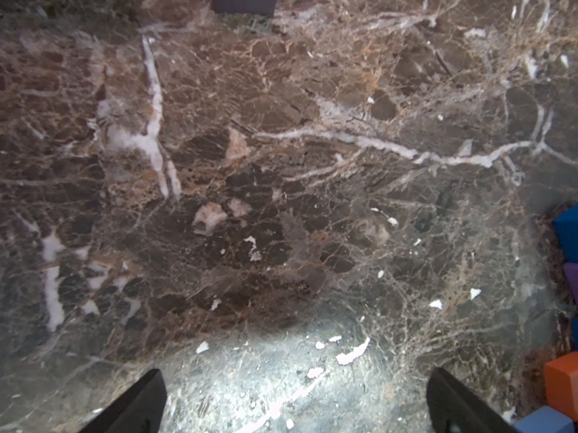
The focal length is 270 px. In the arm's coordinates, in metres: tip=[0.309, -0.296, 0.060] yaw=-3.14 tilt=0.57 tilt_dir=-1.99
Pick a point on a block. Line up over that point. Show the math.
Block: at (575, 373)
Spot straight below the gripper: (273, 341)
Error right in the picture ≈ 0.178 m
Error up in the picture ≈ -0.026 m
Picture right, in the arm's axes = (cos(yaw), sin(yaw)) = (cos(-3.14), sin(-3.14)) = (-1.000, -0.002)
Picture up, in the arm's axes = (-sin(yaw), cos(yaw)) = (0.002, -1.000)
Move = error right · picture right + error up · picture up = 0.178 · (-1.000, -0.002) + (-0.026) · (0.002, -1.000) = (-0.178, 0.026) m
Goal = tip + move = (0.309, -0.296) + (-0.178, 0.026) = (0.131, -0.270) m
Length of the move = √((-0.178)² + 0.026²) = 0.180 m
Lined up before moving (within 0.02 m)? 0.180 ≥ 0.02, so no
